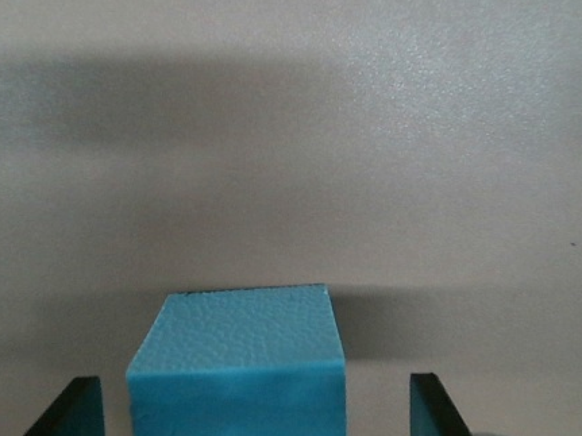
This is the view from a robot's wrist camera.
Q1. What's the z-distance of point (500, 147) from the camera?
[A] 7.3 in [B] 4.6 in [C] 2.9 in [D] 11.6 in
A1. A

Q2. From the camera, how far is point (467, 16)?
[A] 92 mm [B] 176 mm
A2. B

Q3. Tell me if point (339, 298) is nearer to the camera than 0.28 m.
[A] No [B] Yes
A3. B

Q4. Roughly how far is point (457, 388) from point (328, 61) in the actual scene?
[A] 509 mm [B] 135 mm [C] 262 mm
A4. B

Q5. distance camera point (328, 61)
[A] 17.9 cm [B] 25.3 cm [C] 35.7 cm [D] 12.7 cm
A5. A

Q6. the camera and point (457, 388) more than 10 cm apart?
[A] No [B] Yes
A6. B

